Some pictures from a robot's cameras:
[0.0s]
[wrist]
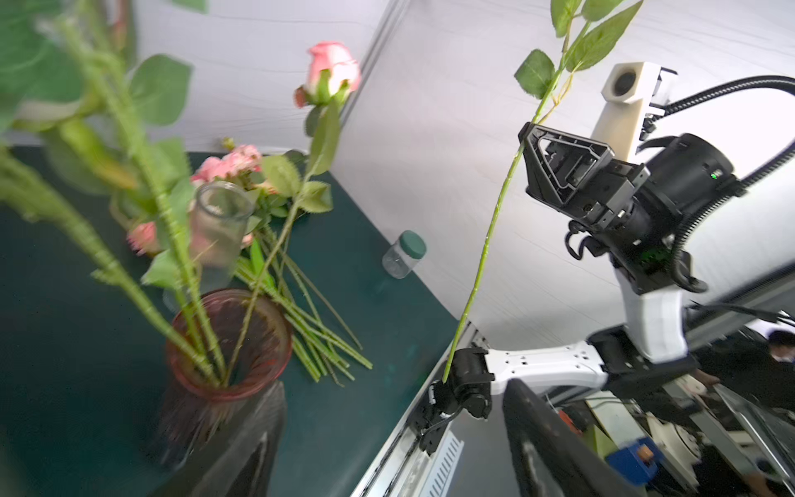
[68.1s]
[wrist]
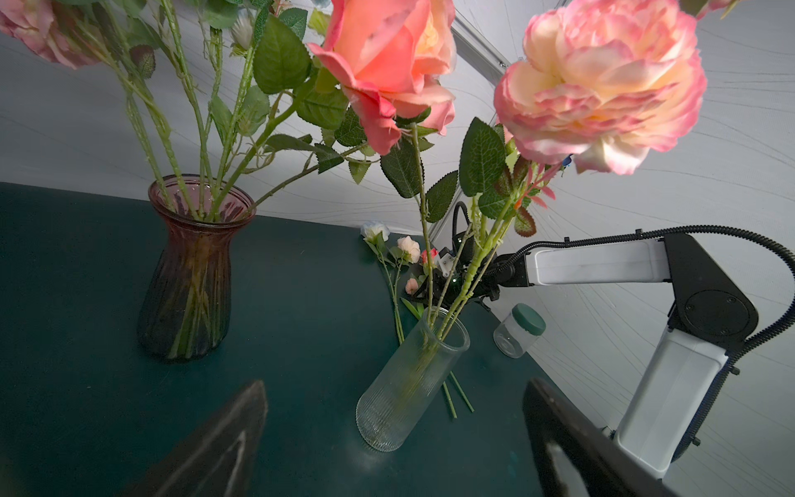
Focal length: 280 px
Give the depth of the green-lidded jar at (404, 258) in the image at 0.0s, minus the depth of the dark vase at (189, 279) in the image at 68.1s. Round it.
41 cm.

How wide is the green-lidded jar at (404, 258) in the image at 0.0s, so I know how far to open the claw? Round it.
8 cm.

